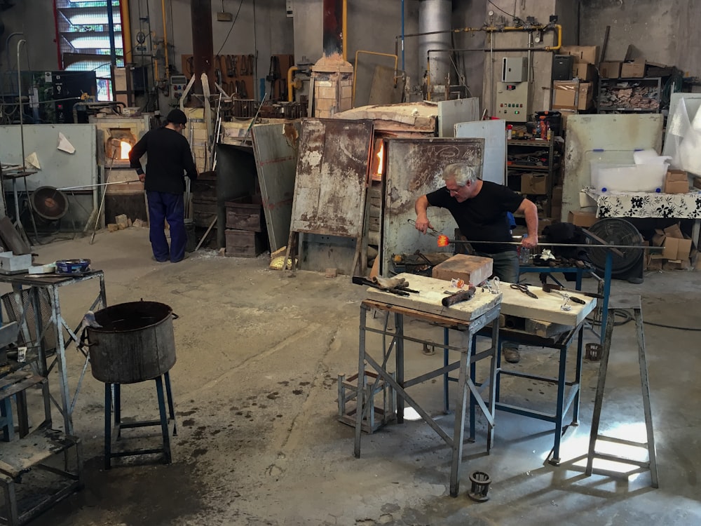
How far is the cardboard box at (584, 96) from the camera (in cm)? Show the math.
Edge pixels: (586, 82), (584, 111)
Actual size ≈ 40.7 cm
Size in the image = √((586 − 584)² + (111 − 82)²) = 29 px
Focal length ≈ 680 px
Depth = focal length × actual size ÷ size in the image = 680 × 40.7 ÷ 29 = 954.3 cm
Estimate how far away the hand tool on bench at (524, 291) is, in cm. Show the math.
Edge pixels: (510, 284), (537, 297)
Actual size ≈ 18.1 cm
Size in the image = √((537 − 510)² + (297 − 284)²) = 30 px
Depth = focal length × actual size ÷ size in the image = 680 × 18.1 ÷ 30 = 410.3 cm
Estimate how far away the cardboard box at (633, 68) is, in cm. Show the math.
Edge pixels: (620, 69), (645, 69)
Actual size ≈ 36.2 cm
Size in the image = 645 − 620 = 25 px
Depth = focal length × actual size ÷ size in the image = 680 × 36.2 ÷ 25 = 984.6 cm
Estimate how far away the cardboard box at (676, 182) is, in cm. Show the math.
Edge pixels: (664, 183), (690, 183)
Actual size ≈ 27.9 cm
Size in the image = 690 − 664 = 26 px
Depth = focal length × actual size ÷ size in the image = 680 × 27.9 ÷ 26 = 729.7 cm
